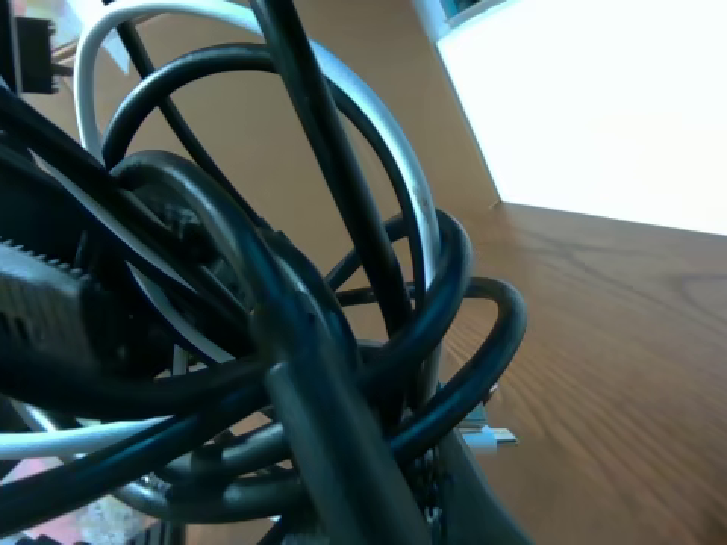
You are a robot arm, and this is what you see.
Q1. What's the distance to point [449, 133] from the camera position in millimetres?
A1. Point [449, 133] sits about 986 millimeters away.

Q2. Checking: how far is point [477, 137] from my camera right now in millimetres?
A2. Maybe 997 millimeters.

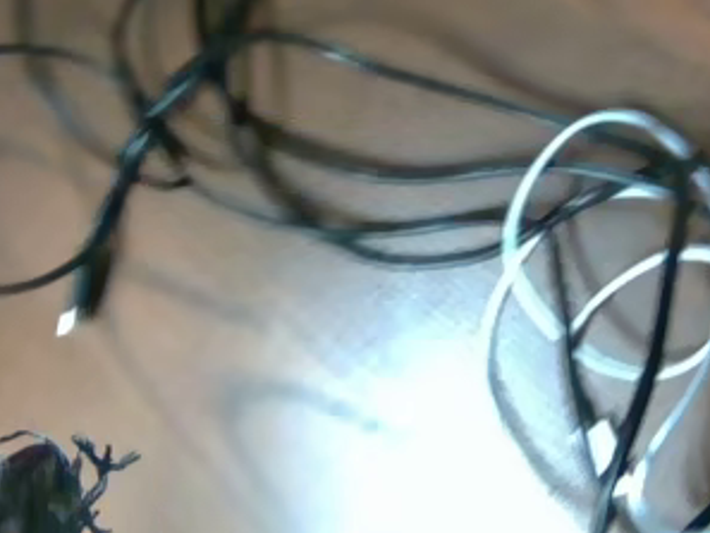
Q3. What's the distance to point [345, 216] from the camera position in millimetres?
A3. Point [345, 216] sits about 327 millimeters away.

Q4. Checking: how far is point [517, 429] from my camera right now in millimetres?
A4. Maybe 296 millimeters.

